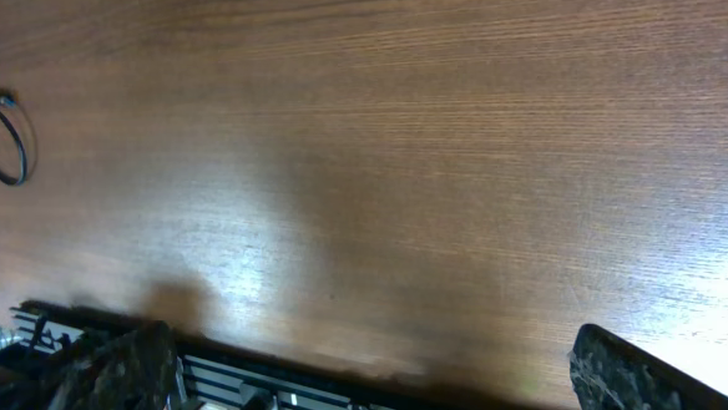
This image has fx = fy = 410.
[INFO] nearer of the surface at (41, 29) and the surface at (699, 226): the surface at (699, 226)
[INFO] the surface at (445, 31) range from camera: 27.0 centimetres
[INFO] the surface at (222, 190) camera distance: 39.1 centimetres
[INFO] estimated depth of the surface at (584, 317): 28.3 centimetres
